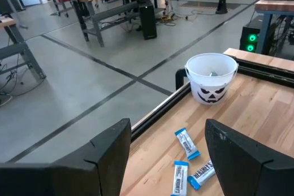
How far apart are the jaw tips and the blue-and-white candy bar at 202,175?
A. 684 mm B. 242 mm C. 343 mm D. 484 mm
C
